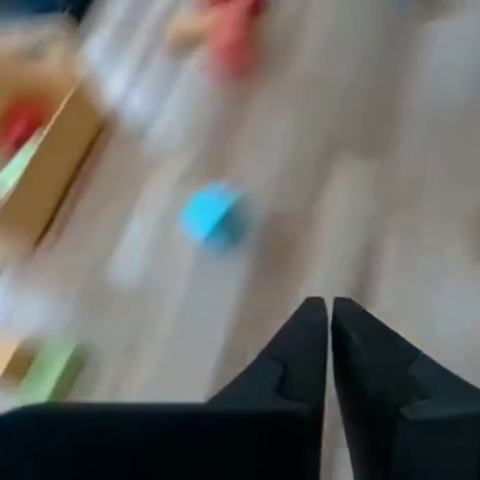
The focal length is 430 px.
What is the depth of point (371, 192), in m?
0.300
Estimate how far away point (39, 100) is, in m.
0.436
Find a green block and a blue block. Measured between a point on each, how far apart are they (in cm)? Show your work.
Green block: pixel (47, 382), depth ≈ 28.7 cm
Blue block: pixel (211, 219), depth ≈ 29.0 cm
Offset in the image plane ≈ 15.5 cm
Depth offset = 29.0 - 28.7 = 0.3 cm
Distance = √(offset in the image plane² + depth offset²) = √(15.5² + 0.3²) = 15.5 cm
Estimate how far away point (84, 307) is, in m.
0.325
